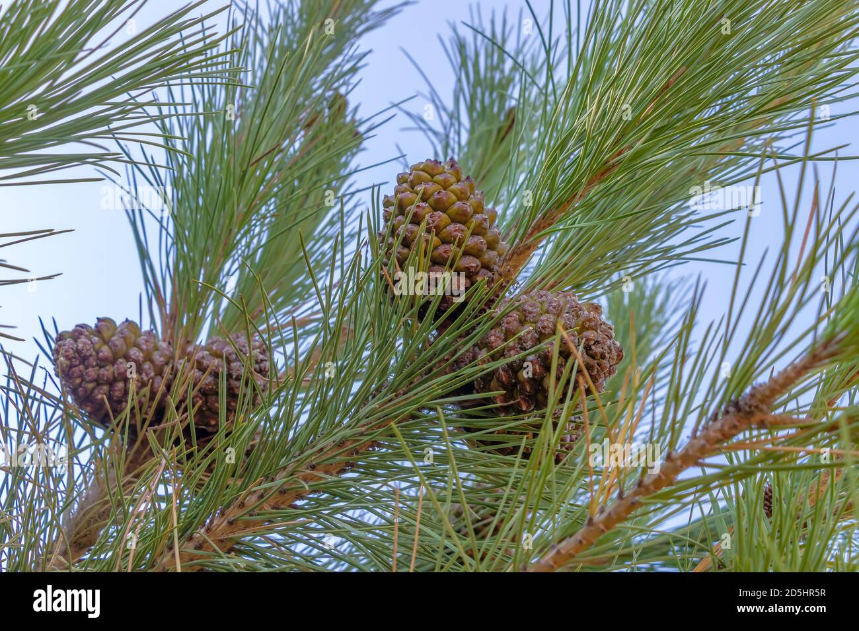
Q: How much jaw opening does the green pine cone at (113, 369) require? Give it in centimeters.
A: 6.7cm
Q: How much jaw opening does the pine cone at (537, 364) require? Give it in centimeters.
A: 7.0cm
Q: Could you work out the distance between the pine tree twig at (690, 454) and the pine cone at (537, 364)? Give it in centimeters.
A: 14.1cm
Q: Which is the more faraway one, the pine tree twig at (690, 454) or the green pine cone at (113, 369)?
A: The green pine cone
